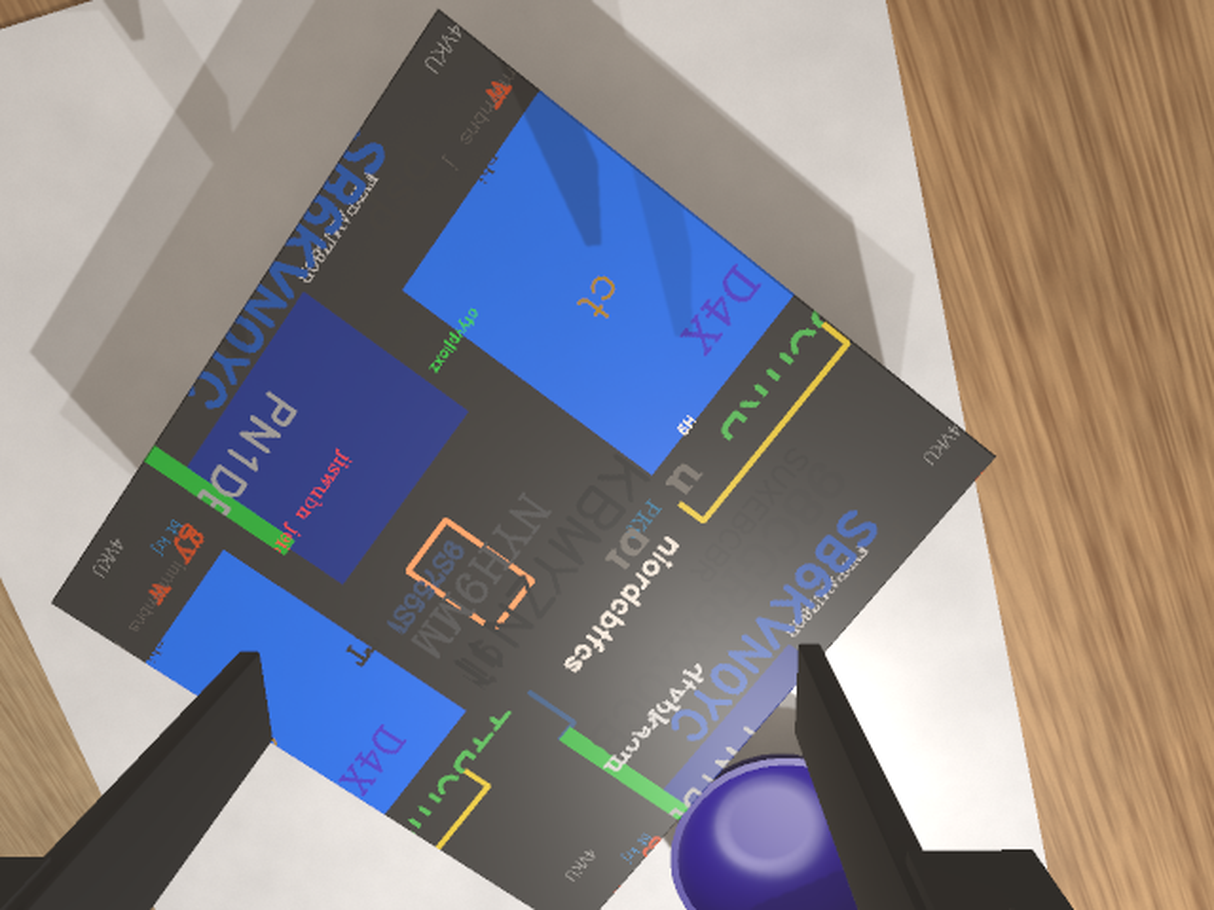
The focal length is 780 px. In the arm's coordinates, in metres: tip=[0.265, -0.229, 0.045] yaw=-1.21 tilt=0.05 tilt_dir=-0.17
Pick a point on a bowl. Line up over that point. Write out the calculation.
Bowl: at (759, 842)
Going straight down, the gripper lands at: (557, 539)
Error right in the picture ≈ 0.076 m
Error up in the picture ≈ -0.163 m
Picture right, in the arm's axes = (cos(yaw), sin(yaw)) = (cos(-1.21), sin(-1.21)) = (0.353, -0.936)
Picture up, in the arm's axes = (-sin(yaw), cos(yaw)) = (0.936, 0.353)
Move = error right × picture right + error up × picture up = 0.076 × (0.353, -0.936) + (-0.163) × (0.936, 0.353) = (-0.126, -0.129) m
Goal = tip + move = (0.265, -0.229) + (-0.126, -0.129) = (0.139, -0.358) m
Length of the move = √((-0.126)² + (-0.129)²) = 0.180 m
Already lined up (within 0.02 m)? 0.180 ≥ 0.02, so no
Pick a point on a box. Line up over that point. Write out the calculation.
Box: at (516, 488)
Going straight down, the gripper lands at: (557, 539)
Error right in the picture ≈ -0.011 m
Error up in the picture ≈ 0.016 m
Picture right, in the arm's axes = (cos(yaw), sin(yaw)) = (cos(-1.21), sin(-1.21)) = (0.353, -0.936)
Picture up, in the arm's axes = (-sin(yaw), cos(yaw)) = (0.936, 0.353)
Move = error right × picture right + error up × picture up = -0.011 × (0.353, -0.936) + 0.016 × (0.936, 0.353) = (0.011, 0.016) m
Goal = tip + move = (0.265, -0.229) + (0.011, 0.016) = (0.276, -0.213) m
Length of the move = √(0.011² + 0.016²) = 0.019 m
Already lined up (within 0.02 m)? 0.019 < 0.02, so yes
